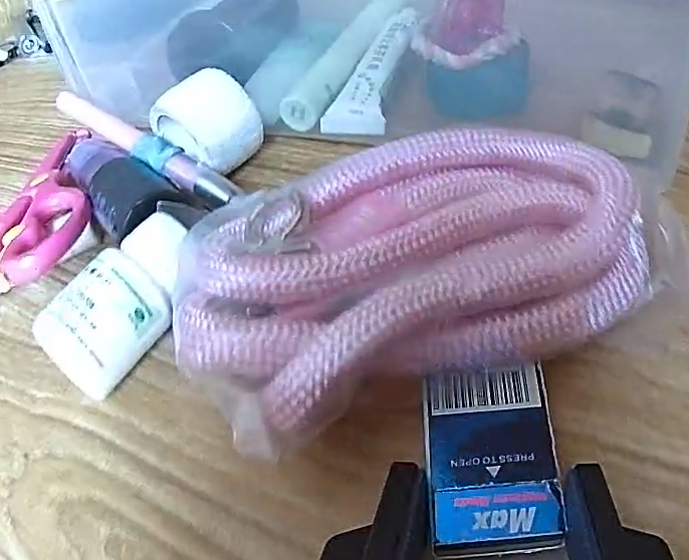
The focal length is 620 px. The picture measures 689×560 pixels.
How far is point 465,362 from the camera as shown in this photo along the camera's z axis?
132mm

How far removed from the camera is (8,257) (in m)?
0.180

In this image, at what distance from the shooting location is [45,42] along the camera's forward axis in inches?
16.02

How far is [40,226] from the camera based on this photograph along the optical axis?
20.1 cm

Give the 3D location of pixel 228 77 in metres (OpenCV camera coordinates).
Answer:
(-0.043, -0.070, 0.208)

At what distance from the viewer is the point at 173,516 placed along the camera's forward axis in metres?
0.138

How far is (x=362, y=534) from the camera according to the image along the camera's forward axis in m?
0.096

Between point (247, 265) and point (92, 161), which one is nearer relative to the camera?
point (247, 265)

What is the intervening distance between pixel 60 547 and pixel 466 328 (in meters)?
0.116

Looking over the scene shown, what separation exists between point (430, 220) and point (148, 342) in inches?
3.16

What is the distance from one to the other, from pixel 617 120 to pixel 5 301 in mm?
219

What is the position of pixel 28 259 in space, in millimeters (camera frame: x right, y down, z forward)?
(-98, -8, 174)

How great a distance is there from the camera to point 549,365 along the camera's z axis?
14.3cm

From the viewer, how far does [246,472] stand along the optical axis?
142 mm

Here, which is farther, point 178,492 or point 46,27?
point 46,27

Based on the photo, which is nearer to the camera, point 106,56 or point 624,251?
point 624,251

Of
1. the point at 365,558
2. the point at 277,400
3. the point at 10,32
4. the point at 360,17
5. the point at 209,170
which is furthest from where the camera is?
the point at 10,32

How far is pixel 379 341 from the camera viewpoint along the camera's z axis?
0.123 metres

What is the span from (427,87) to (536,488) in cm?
12.7

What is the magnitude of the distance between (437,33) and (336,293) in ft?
0.291

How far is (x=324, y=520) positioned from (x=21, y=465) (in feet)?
0.314

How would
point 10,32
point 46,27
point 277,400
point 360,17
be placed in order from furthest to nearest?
point 10,32 → point 46,27 → point 360,17 → point 277,400

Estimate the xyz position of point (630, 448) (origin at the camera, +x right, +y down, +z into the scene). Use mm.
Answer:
(62, 37, 123)
